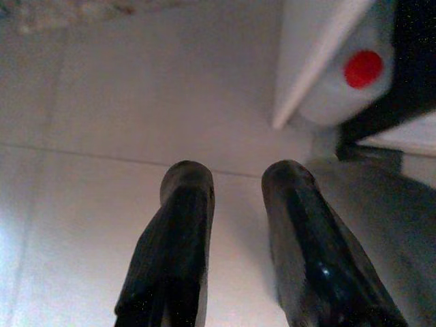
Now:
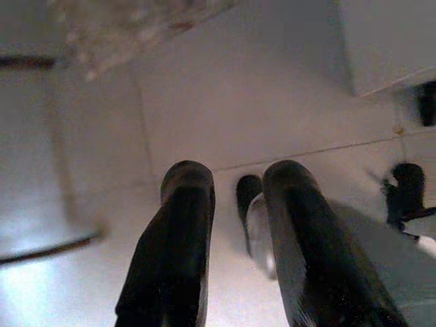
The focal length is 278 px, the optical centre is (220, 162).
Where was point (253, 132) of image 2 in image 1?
[154, 133]
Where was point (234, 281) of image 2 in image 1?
[76, 284]
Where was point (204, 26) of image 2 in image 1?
[145, 16]
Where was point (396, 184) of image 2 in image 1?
hidden
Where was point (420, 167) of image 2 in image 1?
hidden
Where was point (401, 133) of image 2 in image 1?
hidden
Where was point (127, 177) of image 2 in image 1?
[17, 137]
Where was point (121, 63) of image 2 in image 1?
[56, 27]
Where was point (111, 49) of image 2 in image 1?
[52, 11]
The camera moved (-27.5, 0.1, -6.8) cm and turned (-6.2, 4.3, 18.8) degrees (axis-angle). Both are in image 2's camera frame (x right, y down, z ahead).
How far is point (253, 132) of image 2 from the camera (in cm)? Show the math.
Same point in image 1: (154, 133)
Lens distortion: small
Corrected for the turn = (154, 133) rotated by (6.2, -4.3, -18.8) degrees = (120, 129)
Parallax in x = 120 - 253 = -133 px
Pixels from centre = 120 - 220 = -100 px
Depth = (focal length · move right - pixels from centre · move ahead) / parallax = (278 · (-27.5) - (-100) · (-6.8)) / (-133) = (-7645 - 680) / (-133) = -8325 / (-133) = 62.6 cm
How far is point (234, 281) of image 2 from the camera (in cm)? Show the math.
Same point in image 1: (76, 284)
Lens distortion: small
Corrected for the turn = (76, 284) rotated by (6.2, -4.3, -18.8) degrees = (99, 296)
Parallax in x = 99 - 234 = -135 px
Pixels from centre = 99 - 220 = -121 px
Depth = (focal length · move right - pixels from centre · move ahead) / parallax = (278 · (-27.5) - (-121) · (-6.8)) / (-135) = (-7645 - 822.8) / (-135) = -8467.8 / (-135) = 62.7 cm
